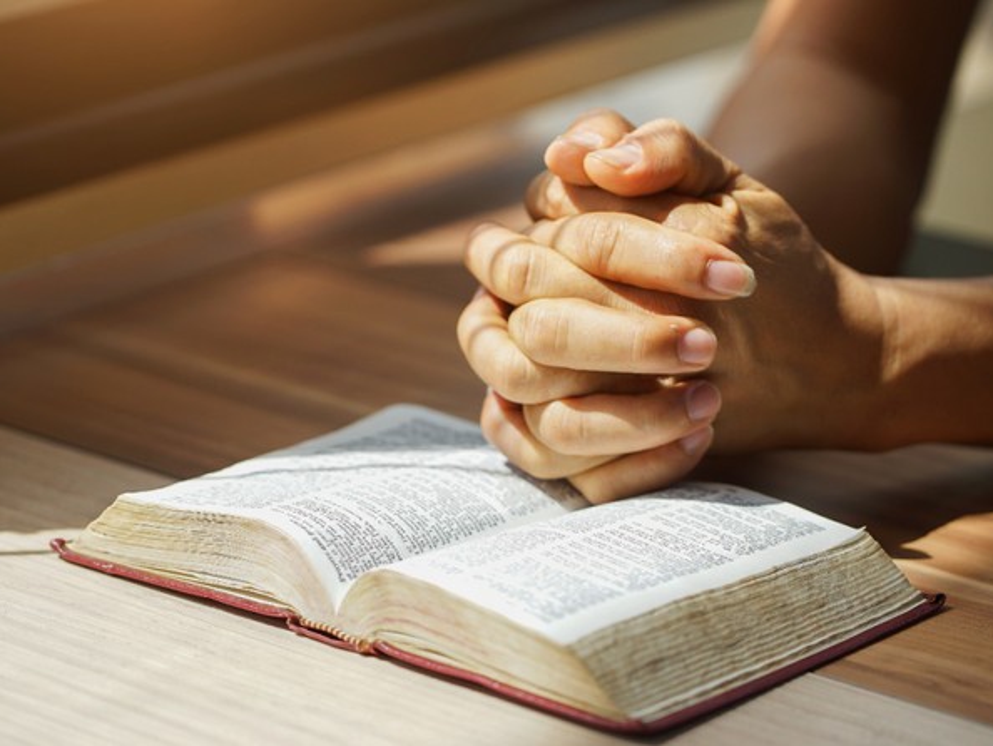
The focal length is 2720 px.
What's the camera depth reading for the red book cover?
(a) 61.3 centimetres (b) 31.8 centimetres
(a) 61.3 centimetres
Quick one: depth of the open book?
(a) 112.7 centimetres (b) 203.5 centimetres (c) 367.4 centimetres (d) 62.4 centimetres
(d) 62.4 centimetres
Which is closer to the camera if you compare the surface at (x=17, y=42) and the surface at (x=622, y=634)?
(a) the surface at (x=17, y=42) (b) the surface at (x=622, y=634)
(b) the surface at (x=622, y=634)
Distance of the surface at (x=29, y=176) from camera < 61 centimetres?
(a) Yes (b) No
(b) No
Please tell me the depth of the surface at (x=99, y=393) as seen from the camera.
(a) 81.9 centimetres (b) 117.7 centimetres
(a) 81.9 centimetres
